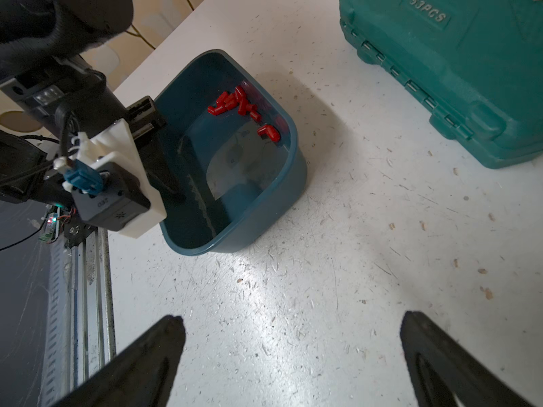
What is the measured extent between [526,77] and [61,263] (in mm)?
619

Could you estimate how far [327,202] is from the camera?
9.14 inches

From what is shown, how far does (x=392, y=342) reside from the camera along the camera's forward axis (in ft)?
0.574

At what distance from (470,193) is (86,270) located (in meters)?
0.510

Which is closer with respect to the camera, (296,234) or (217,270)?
(296,234)

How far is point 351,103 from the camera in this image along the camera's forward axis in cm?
25.3

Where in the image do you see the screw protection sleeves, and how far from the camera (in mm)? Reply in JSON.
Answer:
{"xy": [244, 105], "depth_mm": 313}

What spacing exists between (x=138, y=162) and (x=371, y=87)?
0.800ft

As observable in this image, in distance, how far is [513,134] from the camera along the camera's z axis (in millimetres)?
139

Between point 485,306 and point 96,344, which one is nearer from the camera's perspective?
point 485,306

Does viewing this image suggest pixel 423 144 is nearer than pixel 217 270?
Yes

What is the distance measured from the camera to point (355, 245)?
208 mm

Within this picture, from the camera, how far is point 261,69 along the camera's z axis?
0.340 meters

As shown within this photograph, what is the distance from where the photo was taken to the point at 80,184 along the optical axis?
152 millimetres

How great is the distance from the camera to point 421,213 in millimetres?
190

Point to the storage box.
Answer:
[274, 207]

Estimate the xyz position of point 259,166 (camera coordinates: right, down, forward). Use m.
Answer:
(-0.013, -0.044, 0.285)

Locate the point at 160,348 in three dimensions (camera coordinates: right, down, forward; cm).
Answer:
(-3.9, 4.8, 8.4)

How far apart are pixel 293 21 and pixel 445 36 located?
23.9 centimetres
